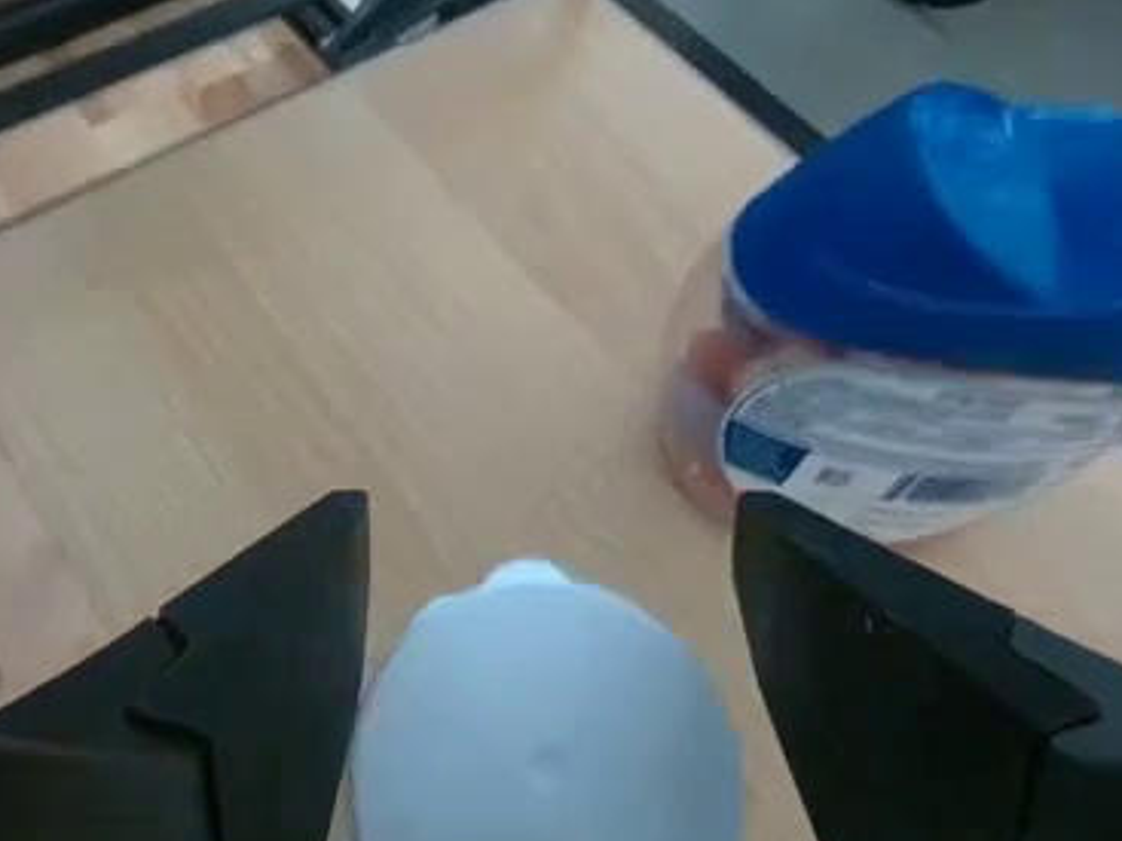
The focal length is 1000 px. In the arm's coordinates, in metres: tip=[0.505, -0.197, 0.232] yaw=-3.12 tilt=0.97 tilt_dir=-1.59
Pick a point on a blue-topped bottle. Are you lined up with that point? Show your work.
Blue-topped bottle: pixel (967, 288)
Going straight down, the gripper lands at: (505, 726)
Offset right in the picture ≈ 0.055 m
Offset up in the picture ≈ 0.034 m
Picture right, in the arm's axes = (cos(yaw), sin(yaw)) = (cos(-3.12), sin(-3.12)) = (-1.000, -0.022)
Picture up, in the arm's axes = (-sin(yaw), cos(yaw)) = (0.022, -1.000)
Move = offset right × picture right + offset up × picture up = 0.055 × (-1.000, -0.022) + 0.034 × (0.022, -1.000) = (-0.054, -0.035) m
Target = tip + move = (0.505, -0.197) + (-0.054, -0.035) = (0.451, -0.232) m
Distance to move = √((-0.054)² + (-0.035)²) = 0.064 m
Lined up (within 0.02 m)? 0.064 ≥ 0.02, so no
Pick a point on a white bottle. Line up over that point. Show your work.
White bottle: pixel (539, 717)
Going straight down, the gripper lands at: (505, 726)
Offset right in the picture ≈ -0.006 m, ignoring height (the point only appears right of the landing spot because of the viewpoint)
Offset up in the picture ≈ -0.024 m
Picture right, in the arm's axes = (cos(yaw), sin(yaw)) = (cos(-3.12), sin(-3.12)) = (-1.000, -0.022)
Picture up, in the arm's axes = (-sin(yaw), cos(yaw)) = (0.022, -1.000)
Move = offset right × picture right + offset up × picture up = -0.006 × (-1.000, -0.022) + (-0.024) × (0.022, -1.000) = (0.005, 0.024) m
Target = tip + move = (0.505, -0.197) + (0.005, 0.024) = (0.510, -0.173) m
Distance to move = √(0.005² + 0.024²) = 0.025 m
Lined up to begin with (within 0.02 m)? 0.025 ≥ 0.02, so no
